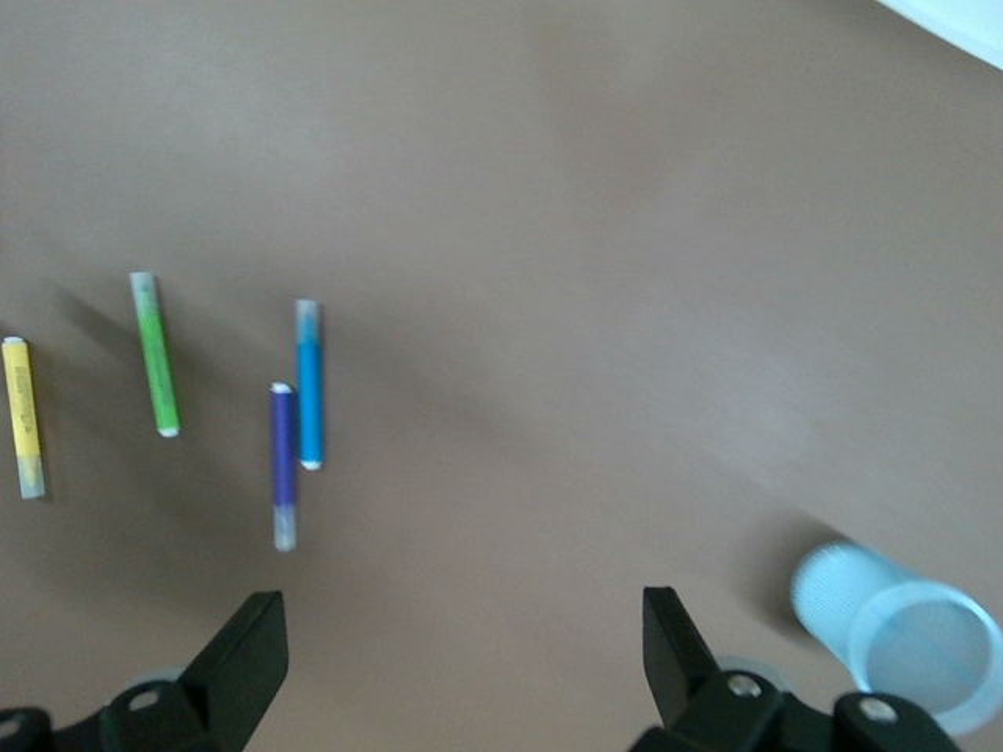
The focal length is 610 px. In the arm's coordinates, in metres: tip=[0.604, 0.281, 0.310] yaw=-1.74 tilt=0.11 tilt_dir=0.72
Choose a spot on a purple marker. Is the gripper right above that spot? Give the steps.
Purple marker: pixel (284, 400)
Where the gripper would land: (523, 437)
Error right in the image ≈ -0.184 m
Error up in the image ≈ 0.031 m
Image right, in the arm's axes = (cos(yaw), sin(yaw)) = (cos(-1.74), sin(-1.74)) = (-0.168, -0.986)
Image up, in the arm's axes = (-sin(yaw), cos(yaw)) = (0.986, -0.168)
Move = error right * image right + error up * image up = -0.184 * (-0.168, -0.986) + 0.031 * (0.986, -0.168) = (0.061, 0.176) m
New position = tip + move = (0.604, 0.281) + (0.061, 0.176) = (0.665, 0.457) m
Length of the move = sqrt(0.061^2 + 0.176^2) = 0.186 m
Lined up (within 0.02 m)? 0.186 >= 0.02, so no
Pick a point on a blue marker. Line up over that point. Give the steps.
Blue marker: pixel (307, 309)
Where the gripper would land: (523, 437)
Error right in the image ≈ -0.166 m
Error up in the image ≈ 0.101 m
Image right, in the arm's axes = (cos(yaw), sin(yaw)) = (cos(-1.74), sin(-1.74)) = (-0.168, -0.986)
Image up, in the arm's axes = (-sin(yaw), cos(yaw)) = (0.986, -0.168)
Move = error right * image right + error up * image up = -0.166 * (-0.168, -0.986) + 0.101 * (0.986, -0.168) = (0.127, 0.147) m
New position = tip + move = (0.604, 0.281) + (0.127, 0.147) = (0.731, 0.428) m
Length of the move = sqrt(0.127^2 + 0.147^2) = 0.194 m
Already lined up (within 0.02 m)? 0.194 >= 0.02, so no
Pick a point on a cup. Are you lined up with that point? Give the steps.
Cup: pixel (840, 591)
Where the gripper would land: (523, 437)
Error right in the image ≈ 0.218 m
Error up in the image ≈ -0.099 m
Image right, in the arm's axes = (cos(yaw), sin(yaw)) = (cos(-1.74), sin(-1.74)) = (-0.168, -0.986)
Image up, in the arm's axes = (-sin(yaw), cos(yaw)) = (0.986, -0.168)
Move = error right * image right + error up * image up = 0.218 * (-0.168, -0.986) + (-0.099) * (0.986, -0.168) = (-0.134, -0.198) m
New position = tip + move = (0.604, 0.281) + (-0.134, -0.198) = (0.470, 0.083) m
Length of the move = sqrt((-0.134)^2 + (-0.198)^2) = 0.239 m
Lined up (within 0.02 m)? 0.239 >= 0.02, so no
